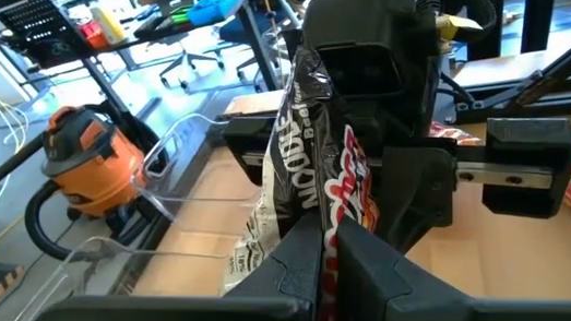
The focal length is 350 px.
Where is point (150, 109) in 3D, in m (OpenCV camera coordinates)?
(-1.154, -0.433, 3.020)

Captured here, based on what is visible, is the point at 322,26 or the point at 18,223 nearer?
the point at 322,26

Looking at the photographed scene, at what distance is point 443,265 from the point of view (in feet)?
1.200

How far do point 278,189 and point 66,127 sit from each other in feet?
6.859

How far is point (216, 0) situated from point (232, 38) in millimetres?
598

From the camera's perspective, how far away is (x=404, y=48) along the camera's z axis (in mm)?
157

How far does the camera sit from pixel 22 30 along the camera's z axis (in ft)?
6.596

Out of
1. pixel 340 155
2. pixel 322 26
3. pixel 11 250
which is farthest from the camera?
pixel 11 250

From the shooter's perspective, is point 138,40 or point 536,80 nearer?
point 536,80

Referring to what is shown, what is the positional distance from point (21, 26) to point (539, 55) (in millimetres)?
2454

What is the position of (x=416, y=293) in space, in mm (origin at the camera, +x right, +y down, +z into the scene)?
(22, 22, 59)

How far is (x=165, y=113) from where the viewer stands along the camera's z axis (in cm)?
290.2

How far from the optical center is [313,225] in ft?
0.307

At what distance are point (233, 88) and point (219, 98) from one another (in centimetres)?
14.3

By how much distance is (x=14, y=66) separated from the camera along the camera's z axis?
159.06 inches

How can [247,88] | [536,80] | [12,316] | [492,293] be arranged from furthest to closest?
[247,88] > [12,316] > [536,80] > [492,293]

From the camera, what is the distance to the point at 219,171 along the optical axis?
616 mm

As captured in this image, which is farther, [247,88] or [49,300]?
[247,88]

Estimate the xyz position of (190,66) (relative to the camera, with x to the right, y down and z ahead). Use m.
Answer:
(-0.896, -0.891, 3.344)

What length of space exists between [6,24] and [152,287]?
7.482 feet

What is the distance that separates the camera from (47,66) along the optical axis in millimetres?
2171

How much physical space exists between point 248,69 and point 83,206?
1.655 metres

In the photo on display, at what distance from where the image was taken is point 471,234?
1.253 feet
